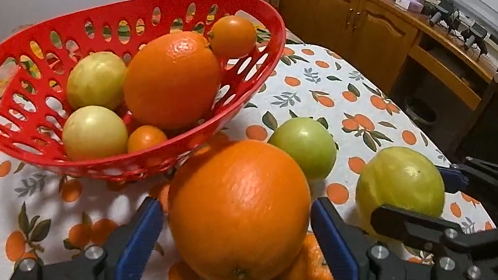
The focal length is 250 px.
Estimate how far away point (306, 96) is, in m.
0.285
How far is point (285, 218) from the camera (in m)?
0.104
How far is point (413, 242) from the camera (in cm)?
9.8
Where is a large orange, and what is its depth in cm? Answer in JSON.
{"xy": [240, 211], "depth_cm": 10.0}
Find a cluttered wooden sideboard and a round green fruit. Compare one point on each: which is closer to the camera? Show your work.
Cluttered wooden sideboard: at (364, 18), depth: about 115.6 cm
Round green fruit: at (304, 150), depth: about 16.8 cm
Compare the depths: 16.8 < 115.6
Closer: round green fruit
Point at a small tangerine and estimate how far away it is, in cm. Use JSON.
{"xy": [308, 277], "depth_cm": 11.9}
